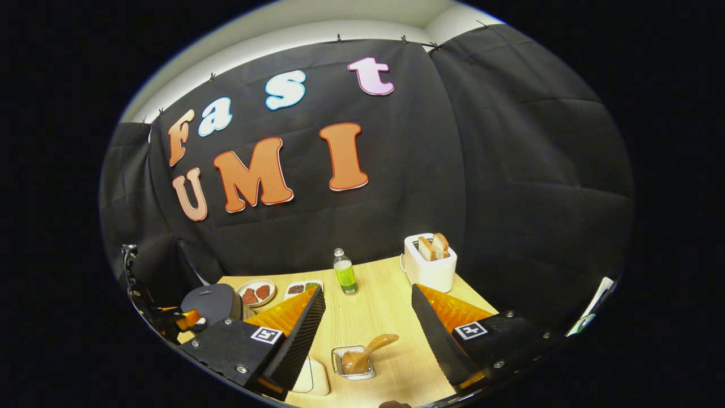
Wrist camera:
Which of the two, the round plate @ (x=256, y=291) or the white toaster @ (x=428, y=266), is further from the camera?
round plate
